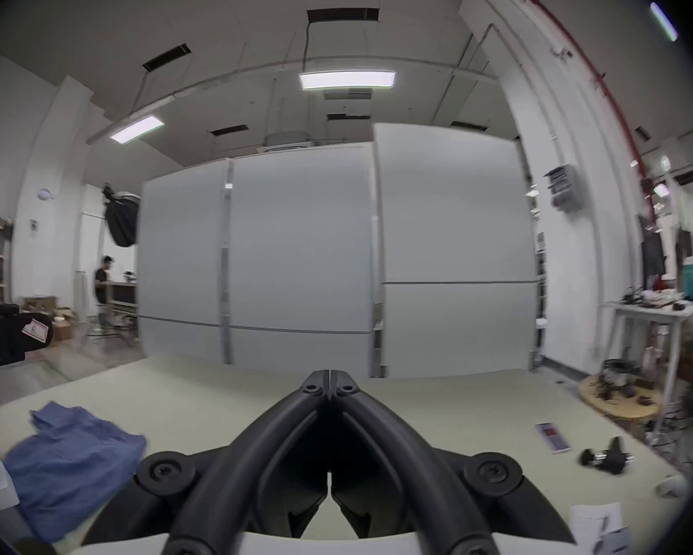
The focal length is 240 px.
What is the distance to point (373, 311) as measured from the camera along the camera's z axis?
4.710ft

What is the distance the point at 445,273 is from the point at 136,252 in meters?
2.416

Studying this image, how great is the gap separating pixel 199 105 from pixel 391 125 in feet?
20.268

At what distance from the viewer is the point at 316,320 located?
144.9 centimetres

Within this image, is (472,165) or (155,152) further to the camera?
(155,152)

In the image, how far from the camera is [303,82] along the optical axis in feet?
7.904

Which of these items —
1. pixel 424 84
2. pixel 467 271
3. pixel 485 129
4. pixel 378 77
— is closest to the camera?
pixel 467 271

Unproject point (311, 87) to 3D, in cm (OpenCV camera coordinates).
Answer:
(-41.7, -255.5, 251.9)

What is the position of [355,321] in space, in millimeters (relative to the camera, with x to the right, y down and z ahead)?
(59, 267, 1439)

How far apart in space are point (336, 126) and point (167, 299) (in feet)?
22.592

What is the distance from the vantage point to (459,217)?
4.639 ft

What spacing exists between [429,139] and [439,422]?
64.89 inches

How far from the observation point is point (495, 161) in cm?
141.4

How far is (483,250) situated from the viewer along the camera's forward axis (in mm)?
1402

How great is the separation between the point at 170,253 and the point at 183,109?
237.32 inches

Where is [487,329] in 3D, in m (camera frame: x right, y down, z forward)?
(0.934, 0.341, 1.385)

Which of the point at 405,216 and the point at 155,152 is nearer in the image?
the point at 405,216

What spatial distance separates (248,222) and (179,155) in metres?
8.533

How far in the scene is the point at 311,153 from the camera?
147.2 cm

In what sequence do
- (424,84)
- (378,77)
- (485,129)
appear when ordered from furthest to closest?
(485,129)
(424,84)
(378,77)

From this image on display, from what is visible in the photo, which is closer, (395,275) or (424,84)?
(395,275)

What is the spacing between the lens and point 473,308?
1393 mm

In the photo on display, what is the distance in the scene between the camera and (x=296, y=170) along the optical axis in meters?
1.472
